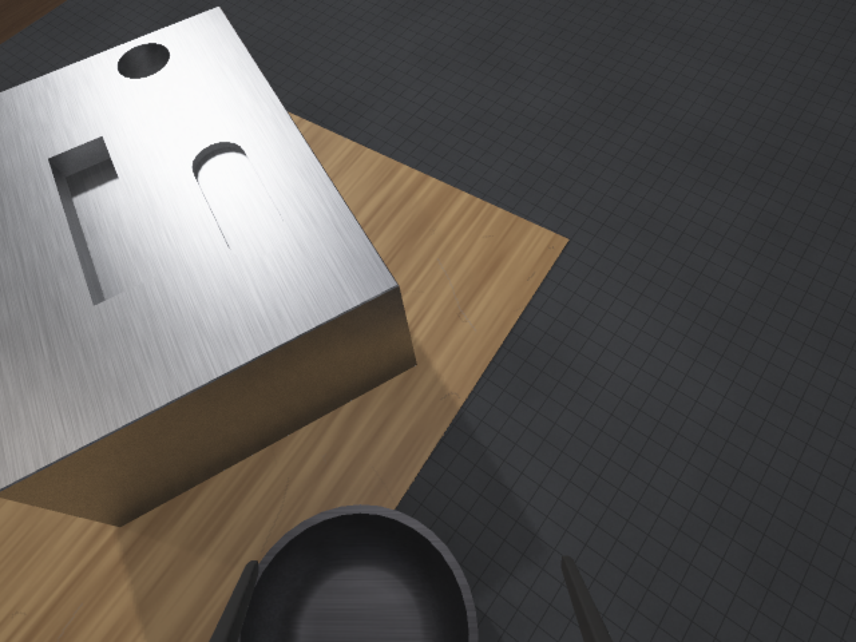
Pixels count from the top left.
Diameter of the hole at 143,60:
24 millimetres
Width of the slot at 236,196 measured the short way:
21 millimetres
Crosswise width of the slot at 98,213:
23 millimetres
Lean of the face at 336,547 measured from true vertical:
50°
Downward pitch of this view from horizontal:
62°
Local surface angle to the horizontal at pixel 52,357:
0°
